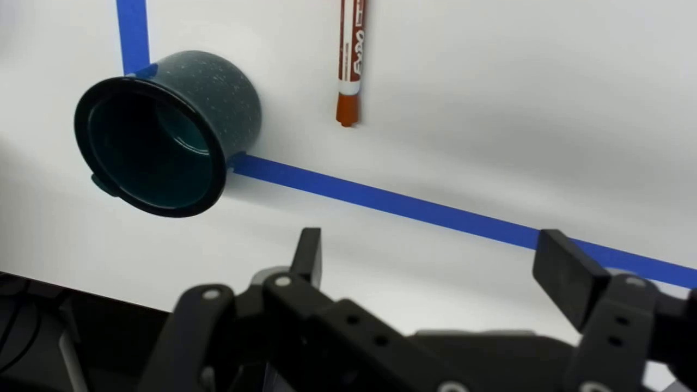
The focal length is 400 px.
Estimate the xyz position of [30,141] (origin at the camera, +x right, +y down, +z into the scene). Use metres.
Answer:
(-0.314, -0.055, 0.391)

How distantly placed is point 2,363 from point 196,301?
0.832 m

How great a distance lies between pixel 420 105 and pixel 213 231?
0.257m

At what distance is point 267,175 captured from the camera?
1.238 feet

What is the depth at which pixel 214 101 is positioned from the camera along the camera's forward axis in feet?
0.885

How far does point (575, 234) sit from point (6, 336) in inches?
34.08

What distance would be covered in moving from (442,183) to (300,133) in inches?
5.27

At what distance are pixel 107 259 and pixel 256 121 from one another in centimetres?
29.2

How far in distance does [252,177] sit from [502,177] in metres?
0.228

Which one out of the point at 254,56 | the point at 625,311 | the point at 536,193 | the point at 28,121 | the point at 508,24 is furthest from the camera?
the point at 28,121

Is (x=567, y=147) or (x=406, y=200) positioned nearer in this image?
(x=567, y=147)

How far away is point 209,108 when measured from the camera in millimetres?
262

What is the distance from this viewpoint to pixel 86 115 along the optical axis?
0.261 metres

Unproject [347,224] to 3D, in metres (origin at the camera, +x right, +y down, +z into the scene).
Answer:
(-0.004, 0.027, 0.401)

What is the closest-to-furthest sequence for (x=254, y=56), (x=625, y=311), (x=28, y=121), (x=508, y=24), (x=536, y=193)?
(x=625, y=311), (x=508, y=24), (x=254, y=56), (x=536, y=193), (x=28, y=121)

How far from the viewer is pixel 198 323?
0.315 ft

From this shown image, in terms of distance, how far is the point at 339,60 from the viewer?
29.3 cm

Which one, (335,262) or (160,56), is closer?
(160,56)

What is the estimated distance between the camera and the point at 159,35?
316mm

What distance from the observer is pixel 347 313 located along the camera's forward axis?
93 millimetres

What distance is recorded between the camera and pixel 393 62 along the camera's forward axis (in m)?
0.301

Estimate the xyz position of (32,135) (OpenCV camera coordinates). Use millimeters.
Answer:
(-308, -61, 388)

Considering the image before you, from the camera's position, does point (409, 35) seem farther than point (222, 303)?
Yes
